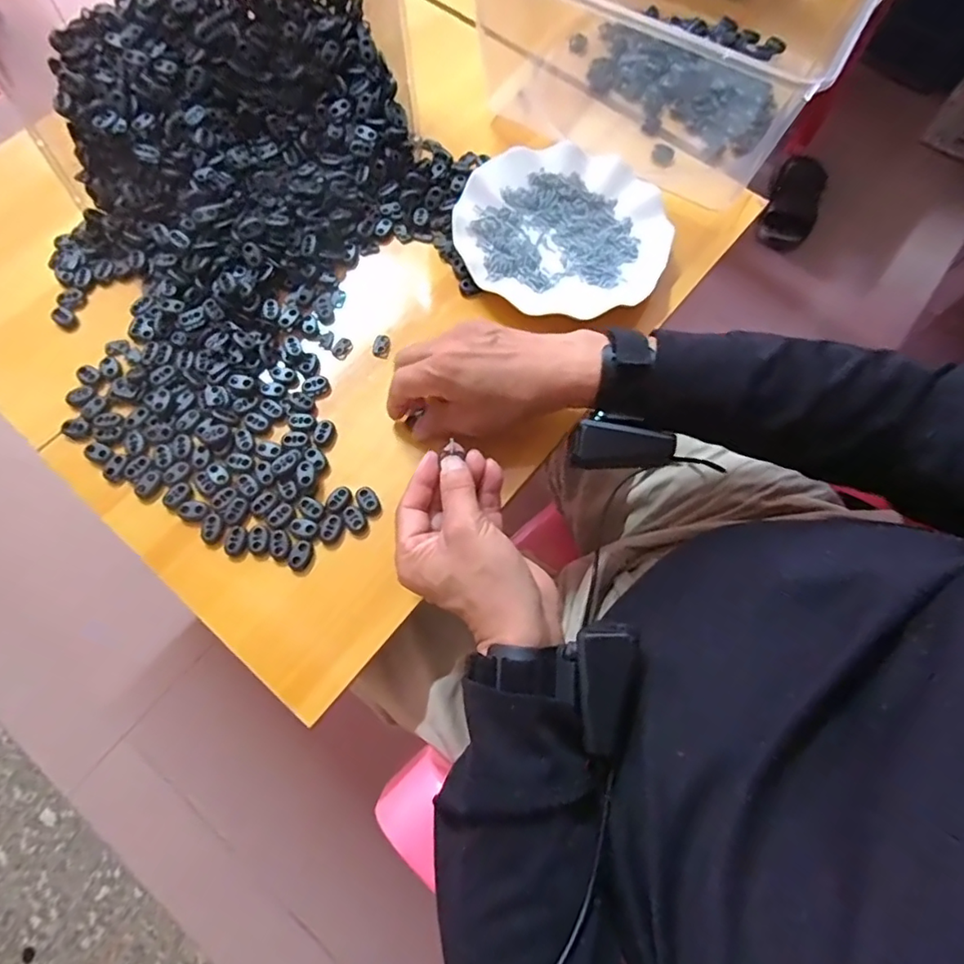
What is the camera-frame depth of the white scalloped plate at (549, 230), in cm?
49.0
